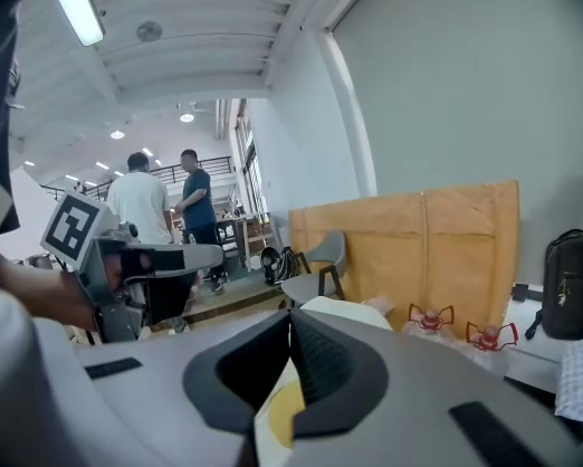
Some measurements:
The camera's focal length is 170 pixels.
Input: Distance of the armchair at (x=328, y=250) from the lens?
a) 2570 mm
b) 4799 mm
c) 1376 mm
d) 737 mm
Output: c
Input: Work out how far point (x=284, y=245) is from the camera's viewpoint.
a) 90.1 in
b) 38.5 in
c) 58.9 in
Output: a
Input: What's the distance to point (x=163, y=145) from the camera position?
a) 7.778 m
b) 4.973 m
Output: b
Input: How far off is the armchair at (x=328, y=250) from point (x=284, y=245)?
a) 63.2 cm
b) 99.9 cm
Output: b
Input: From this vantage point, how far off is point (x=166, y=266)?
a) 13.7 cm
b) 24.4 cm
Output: a
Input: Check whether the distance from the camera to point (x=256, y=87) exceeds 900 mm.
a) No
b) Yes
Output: b
